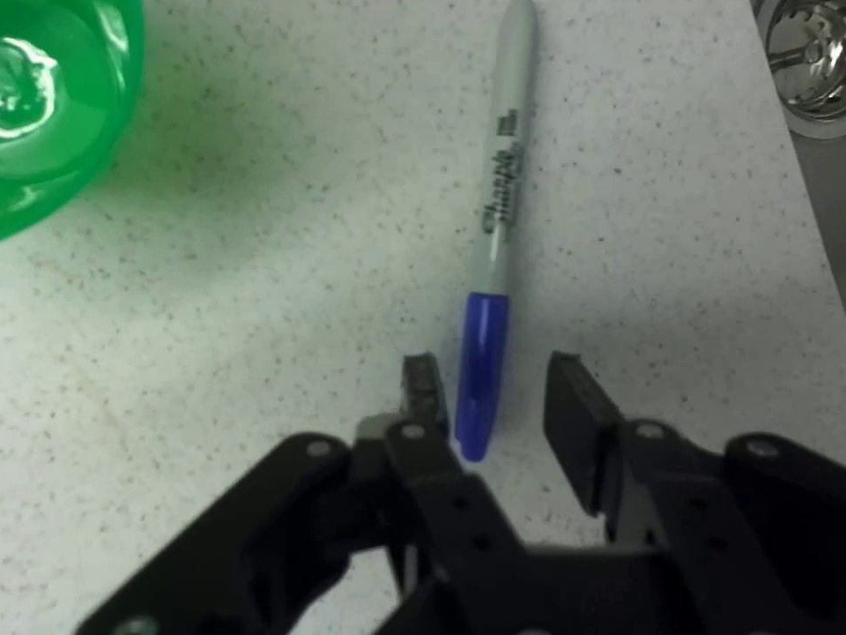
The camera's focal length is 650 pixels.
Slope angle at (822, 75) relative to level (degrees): 17 deg
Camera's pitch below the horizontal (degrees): 71 deg
